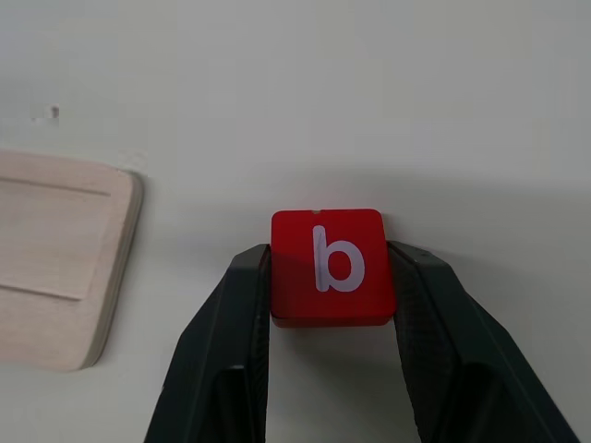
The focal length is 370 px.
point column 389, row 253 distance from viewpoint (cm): 9.6
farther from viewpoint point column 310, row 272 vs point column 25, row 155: point column 25, row 155
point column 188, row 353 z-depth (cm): 6.2
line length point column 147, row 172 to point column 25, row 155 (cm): 4.6
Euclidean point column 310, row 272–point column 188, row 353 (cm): 4.0
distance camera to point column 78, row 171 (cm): 12.8
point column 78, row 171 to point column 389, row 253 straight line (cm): 10.9
